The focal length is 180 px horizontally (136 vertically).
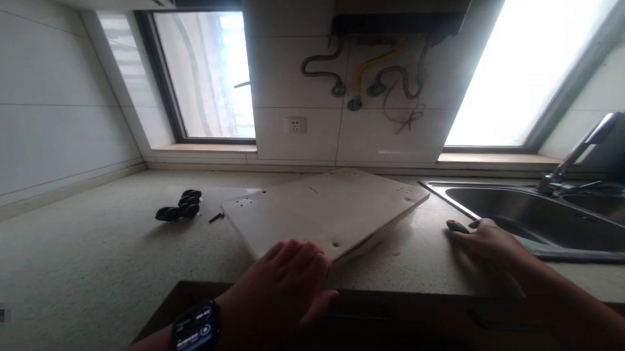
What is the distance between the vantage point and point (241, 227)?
0.331 metres

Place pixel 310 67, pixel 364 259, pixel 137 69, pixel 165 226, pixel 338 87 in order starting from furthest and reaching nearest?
pixel 137 69 > pixel 338 87 > pixel 310 67 > pixel 165 226 > pixel 364 259

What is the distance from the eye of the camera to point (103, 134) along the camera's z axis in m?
0.659

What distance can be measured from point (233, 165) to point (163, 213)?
42.8 centimetres

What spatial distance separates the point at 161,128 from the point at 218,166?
1.451ft

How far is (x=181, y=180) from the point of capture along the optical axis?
2.393ft

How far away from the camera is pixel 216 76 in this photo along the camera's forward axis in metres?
1.186

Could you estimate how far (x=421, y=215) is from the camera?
553 millimetres

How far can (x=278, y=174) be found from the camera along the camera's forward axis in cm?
83.6

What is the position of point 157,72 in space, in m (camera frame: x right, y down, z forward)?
(-0.739, -0.654, 0.727)

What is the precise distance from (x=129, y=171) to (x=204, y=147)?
0.359 m

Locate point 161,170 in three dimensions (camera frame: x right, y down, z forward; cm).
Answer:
(-77.0, -3.7, 84.1)

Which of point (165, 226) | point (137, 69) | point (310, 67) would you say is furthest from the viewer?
point (137, 69)

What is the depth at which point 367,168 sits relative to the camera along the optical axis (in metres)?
0.838

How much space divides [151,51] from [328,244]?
1203mm

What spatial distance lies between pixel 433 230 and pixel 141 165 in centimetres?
122.8

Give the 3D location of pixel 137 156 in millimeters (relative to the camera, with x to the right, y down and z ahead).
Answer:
(-869, -129, 804)

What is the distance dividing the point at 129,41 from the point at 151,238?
1.059 meters

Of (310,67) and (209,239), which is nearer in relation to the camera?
(209,239)

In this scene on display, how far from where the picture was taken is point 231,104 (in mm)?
1409

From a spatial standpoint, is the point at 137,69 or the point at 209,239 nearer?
the point at 209,239

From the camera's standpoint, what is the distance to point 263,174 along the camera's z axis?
81.9 centimetres

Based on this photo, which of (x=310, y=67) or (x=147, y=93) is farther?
(x=147, y=93)
